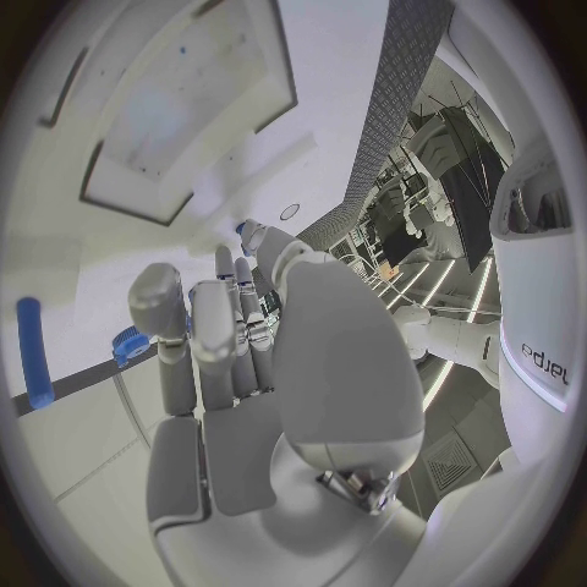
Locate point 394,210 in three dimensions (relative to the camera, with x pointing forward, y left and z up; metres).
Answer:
(1.438, -1.111, 0.680)

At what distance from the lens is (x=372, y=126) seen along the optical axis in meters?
0.10

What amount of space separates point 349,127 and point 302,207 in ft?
0.27

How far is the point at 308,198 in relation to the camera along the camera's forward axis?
154 mm

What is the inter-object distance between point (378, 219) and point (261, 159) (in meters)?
2.60

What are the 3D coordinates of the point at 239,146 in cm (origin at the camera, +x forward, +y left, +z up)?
(6.2, 2.2, 5.3)

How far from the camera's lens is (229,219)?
0.11m

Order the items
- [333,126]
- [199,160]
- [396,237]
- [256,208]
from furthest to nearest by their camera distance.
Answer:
[396,237] → [256,208] → [333,126] → [199,160]

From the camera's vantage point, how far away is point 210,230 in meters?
0.10

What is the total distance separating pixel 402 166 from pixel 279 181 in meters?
2.41

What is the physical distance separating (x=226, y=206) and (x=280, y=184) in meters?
0.04

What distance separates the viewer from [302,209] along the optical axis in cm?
16.9

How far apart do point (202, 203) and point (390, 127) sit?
17.5 centimetres

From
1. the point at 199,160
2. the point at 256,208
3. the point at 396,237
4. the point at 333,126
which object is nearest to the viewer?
the point at 199,160

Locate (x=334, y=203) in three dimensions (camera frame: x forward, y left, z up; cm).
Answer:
(21.0, -6.4, 9.7)

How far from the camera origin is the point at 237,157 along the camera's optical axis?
0.07 metres

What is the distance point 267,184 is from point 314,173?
0.05 metres

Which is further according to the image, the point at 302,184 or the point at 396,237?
the point at 396,237

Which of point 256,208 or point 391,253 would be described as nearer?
point 256,208

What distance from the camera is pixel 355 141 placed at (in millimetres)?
108

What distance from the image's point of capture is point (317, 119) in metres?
0.07

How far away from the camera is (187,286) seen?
152 mm

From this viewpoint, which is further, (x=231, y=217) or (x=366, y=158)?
(x=366, y=158)
